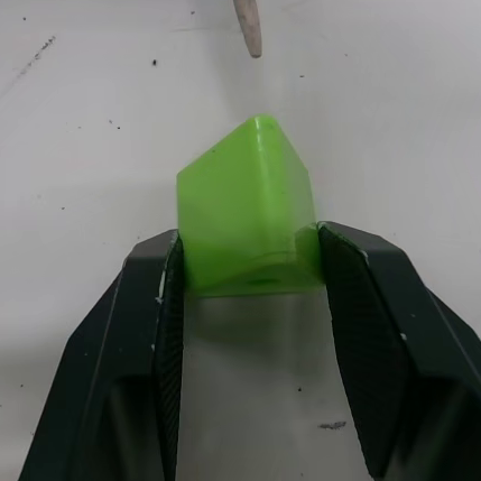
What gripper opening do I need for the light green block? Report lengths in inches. Best guess: 1.2 inches.
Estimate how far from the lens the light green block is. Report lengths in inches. 3.2 inches.
